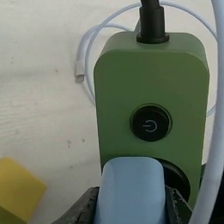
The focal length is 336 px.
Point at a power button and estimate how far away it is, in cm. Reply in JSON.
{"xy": [147, 123], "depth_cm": 13.6}
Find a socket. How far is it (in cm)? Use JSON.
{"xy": [152, 101], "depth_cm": 13.2}
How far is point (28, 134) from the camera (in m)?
0.271
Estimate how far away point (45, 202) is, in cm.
27.2
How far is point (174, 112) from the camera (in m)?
0.135
